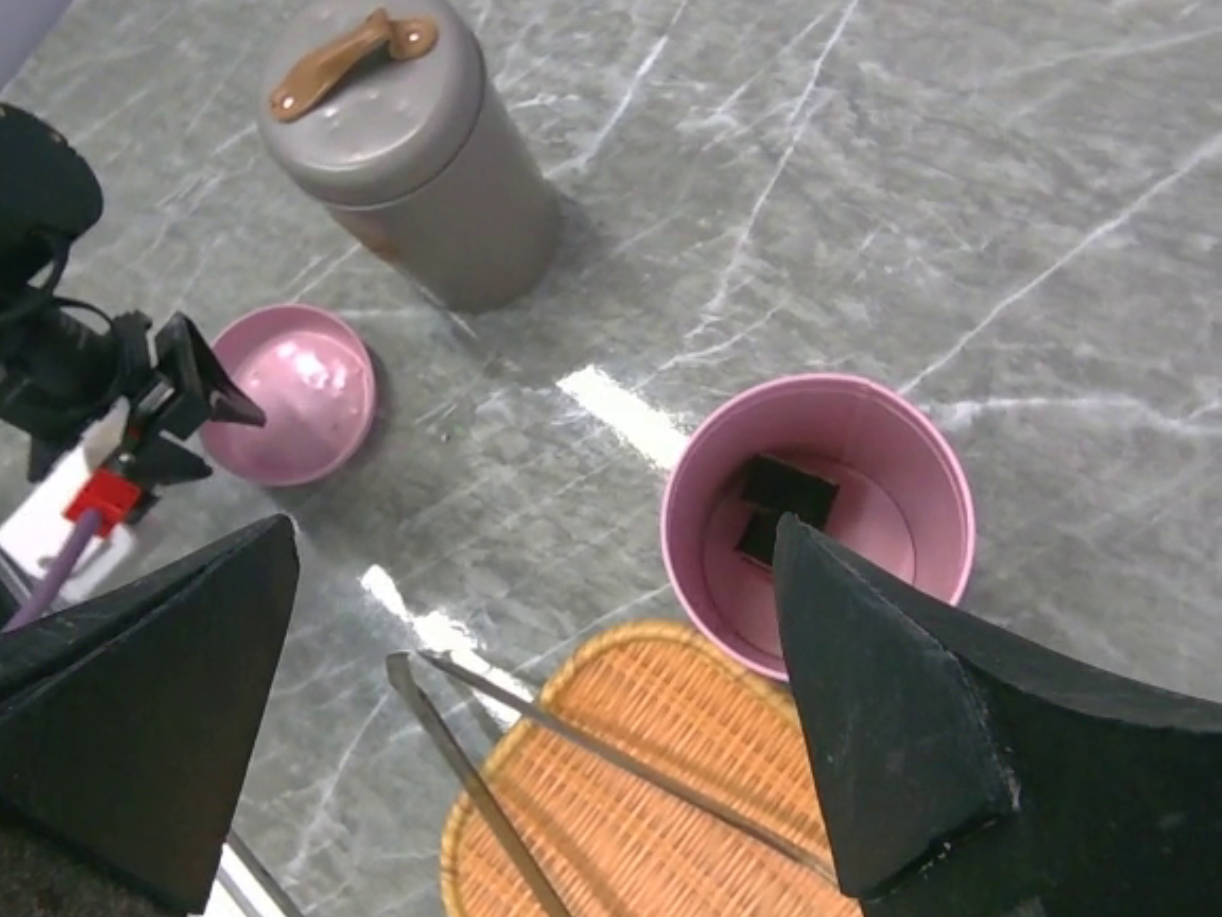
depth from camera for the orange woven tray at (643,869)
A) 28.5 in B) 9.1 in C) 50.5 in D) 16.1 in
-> D
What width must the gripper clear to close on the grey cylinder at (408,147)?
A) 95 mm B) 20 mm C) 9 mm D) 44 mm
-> A
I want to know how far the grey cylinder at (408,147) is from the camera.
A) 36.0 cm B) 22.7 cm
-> A
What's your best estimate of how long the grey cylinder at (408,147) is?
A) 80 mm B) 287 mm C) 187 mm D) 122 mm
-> C
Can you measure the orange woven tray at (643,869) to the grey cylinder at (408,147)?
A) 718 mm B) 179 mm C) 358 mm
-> C
